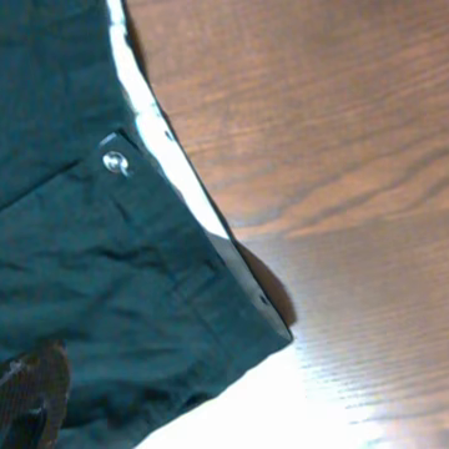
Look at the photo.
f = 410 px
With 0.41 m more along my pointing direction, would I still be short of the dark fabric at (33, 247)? No
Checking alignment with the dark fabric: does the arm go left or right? left
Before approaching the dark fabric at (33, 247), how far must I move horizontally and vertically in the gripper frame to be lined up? 0.189 m left, 0.083 m down
